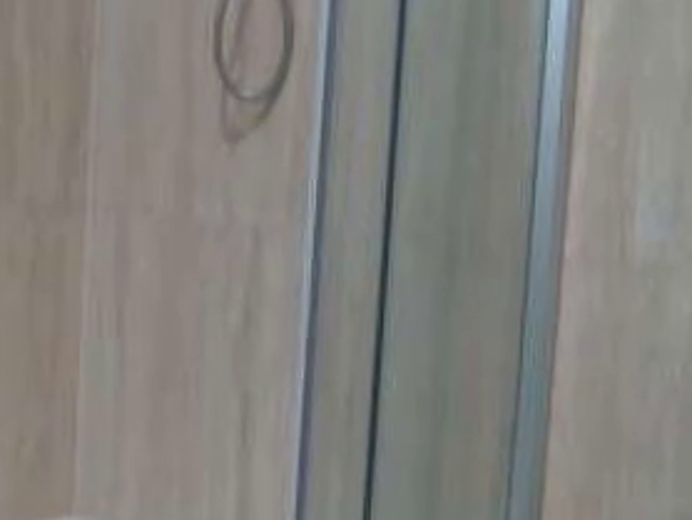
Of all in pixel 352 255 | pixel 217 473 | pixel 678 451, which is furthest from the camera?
pixel 217 473

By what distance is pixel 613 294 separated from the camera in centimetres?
91.6

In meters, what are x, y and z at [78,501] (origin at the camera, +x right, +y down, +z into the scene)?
(-0.439, 0.299, 1.264)

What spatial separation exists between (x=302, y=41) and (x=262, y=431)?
1.315ft

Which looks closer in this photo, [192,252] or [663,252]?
[663,252]

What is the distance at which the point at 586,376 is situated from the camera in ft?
3.040

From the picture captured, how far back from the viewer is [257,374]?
111.7 cm

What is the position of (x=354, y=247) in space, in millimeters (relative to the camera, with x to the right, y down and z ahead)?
(5, -7, 660)

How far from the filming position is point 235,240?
3.747ft

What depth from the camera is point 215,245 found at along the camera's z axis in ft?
3.800

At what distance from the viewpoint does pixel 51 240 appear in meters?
1.225

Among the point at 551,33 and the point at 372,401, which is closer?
the point at 372,401

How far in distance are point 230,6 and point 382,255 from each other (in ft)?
1.930

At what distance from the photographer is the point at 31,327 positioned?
1201mm

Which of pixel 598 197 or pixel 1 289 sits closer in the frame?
pixel 598 197

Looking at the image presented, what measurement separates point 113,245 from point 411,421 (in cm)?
70.2

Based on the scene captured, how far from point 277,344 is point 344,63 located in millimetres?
495

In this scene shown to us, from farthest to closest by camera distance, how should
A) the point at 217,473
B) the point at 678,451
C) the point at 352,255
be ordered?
the point at 217,473, the point at 678,451, the point at 352,255

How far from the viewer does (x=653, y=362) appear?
35.33 inches

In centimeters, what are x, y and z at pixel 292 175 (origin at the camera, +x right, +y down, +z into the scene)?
(-7.4, -8.5, 109.3)

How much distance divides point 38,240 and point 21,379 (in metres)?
0.167

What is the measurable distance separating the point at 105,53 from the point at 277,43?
32.7cm

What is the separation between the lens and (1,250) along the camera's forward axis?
1.154 metres
